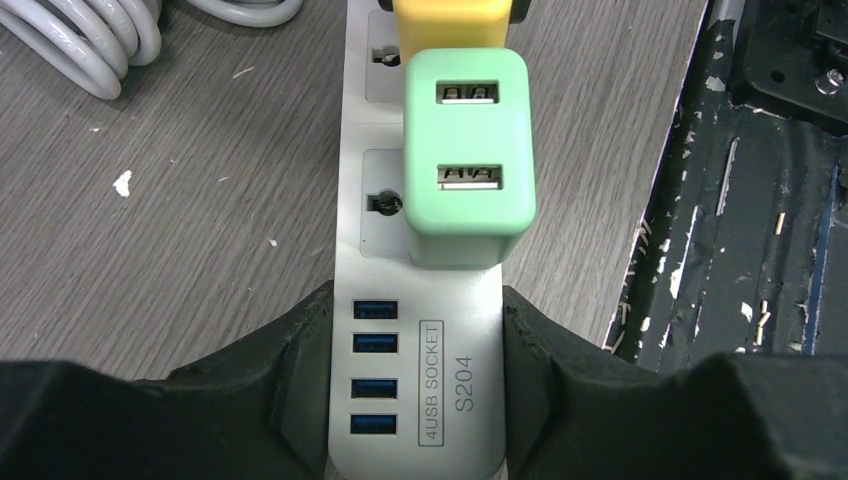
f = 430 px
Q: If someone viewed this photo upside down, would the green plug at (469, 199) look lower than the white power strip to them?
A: yes
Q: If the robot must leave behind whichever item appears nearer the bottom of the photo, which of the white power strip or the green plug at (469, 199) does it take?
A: the green plug
